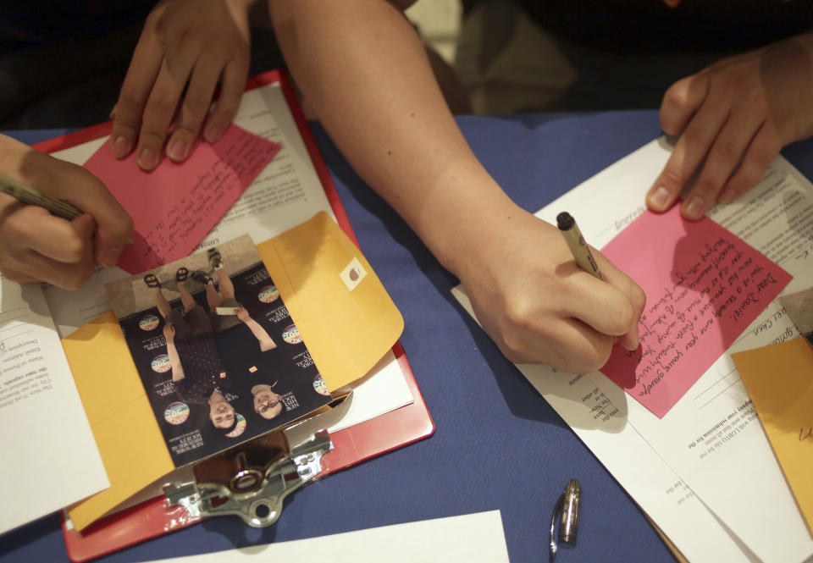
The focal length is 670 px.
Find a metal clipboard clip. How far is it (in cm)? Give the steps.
Location: (251, 479)
Edges: (170, 505), (331, 449)
Apparent size = sqrt((331 - 170)^2 + (505 - 449)^2) = 170 px
Real size ≈ 10.0 cm
Depth = focal length * real size / apparent size = 670 * 10.0 / 170 = 39.4 cm
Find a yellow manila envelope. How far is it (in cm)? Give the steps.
Location: (314, 309)
Edges: (70, 510), (373, 271)
Apparent size = sqrt((373 - 70)^2 + (510 - 271)^2) = 386 px
Real size ≈ 24.2 cm
Depth = focal length * real size / apparent size = 670 * 24.2 / 386 = 42.0 cm
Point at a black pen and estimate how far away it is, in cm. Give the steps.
Location: (577, 244)
Edges: (560, 213), (599, 278)
Apparent size = sqrt((599 - 560)^2 + (278 - 213)^2) = 76 px
Real size ≈ 4.2 cm
Depth = focal length * real size / apparent size = 670 * 4.2 / 76 = 37.0 cm
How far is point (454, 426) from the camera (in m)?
0.426
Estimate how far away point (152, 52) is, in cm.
48.2
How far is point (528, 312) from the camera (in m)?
0.401
